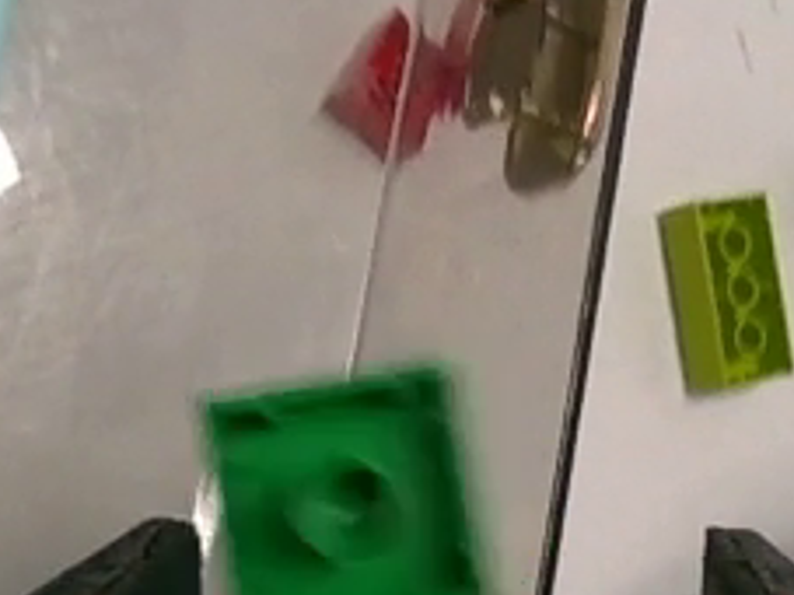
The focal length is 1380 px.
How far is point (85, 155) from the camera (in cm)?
38.1
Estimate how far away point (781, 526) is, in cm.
49.9
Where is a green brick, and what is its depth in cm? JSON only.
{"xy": [718, 250], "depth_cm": 46.3}
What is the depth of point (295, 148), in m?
0.412
